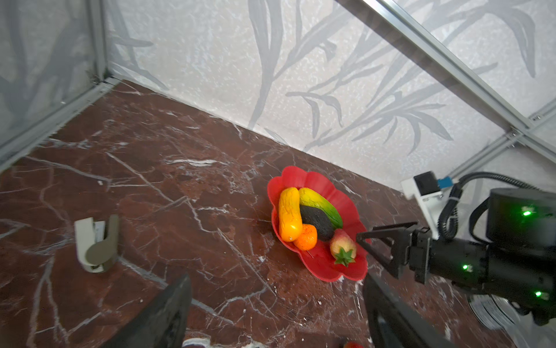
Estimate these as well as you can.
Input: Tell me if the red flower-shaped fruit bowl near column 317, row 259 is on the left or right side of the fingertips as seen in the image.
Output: Right
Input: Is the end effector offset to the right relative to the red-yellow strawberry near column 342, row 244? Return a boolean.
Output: False
